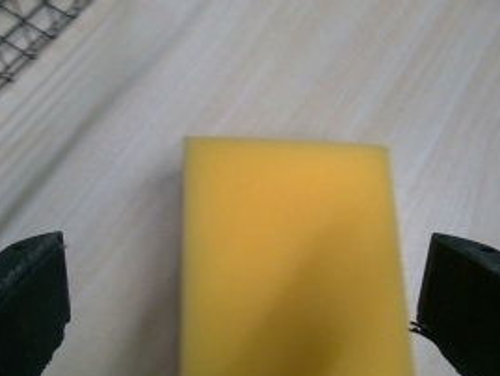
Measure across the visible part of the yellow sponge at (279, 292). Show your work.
Physical size ≈ 6.6 cm
Endpoints: (183, 292), (402, 292)
Size in pixels = 402 - 183 = 219 px
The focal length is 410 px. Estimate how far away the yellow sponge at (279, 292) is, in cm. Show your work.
Distance from the camera = focal length × physical size / size in pixels = 410 × 6.6 / 219 = 12.4 cm
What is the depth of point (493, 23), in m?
0.20
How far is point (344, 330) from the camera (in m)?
0.12
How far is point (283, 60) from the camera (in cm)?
17.7
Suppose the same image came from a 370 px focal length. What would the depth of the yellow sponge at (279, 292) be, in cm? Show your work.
Distance from the camera = focal length × physical size / size in pixels = 370 × 6.6 / 219 = 11.2 cm
